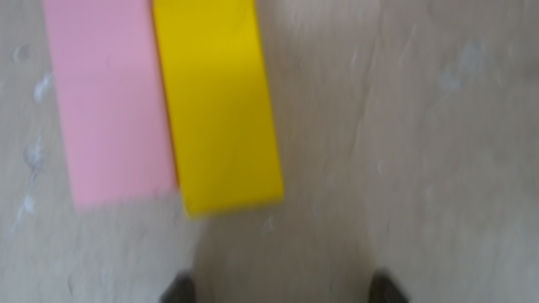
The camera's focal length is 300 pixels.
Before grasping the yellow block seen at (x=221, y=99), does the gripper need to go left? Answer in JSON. {"estimate": true}
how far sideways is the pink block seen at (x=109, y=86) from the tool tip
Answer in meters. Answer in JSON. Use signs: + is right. {"right_m": -0.048}
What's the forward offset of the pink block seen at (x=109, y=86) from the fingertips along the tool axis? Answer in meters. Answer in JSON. {"estimate_m": 0.019}
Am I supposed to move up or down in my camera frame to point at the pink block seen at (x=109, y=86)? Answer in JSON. {"estimate": "up"}
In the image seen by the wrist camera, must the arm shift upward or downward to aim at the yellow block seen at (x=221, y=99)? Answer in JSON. {"estimate": "up"}
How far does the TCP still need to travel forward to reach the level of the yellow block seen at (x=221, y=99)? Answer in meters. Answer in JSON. {"estimate_m": 0.017}
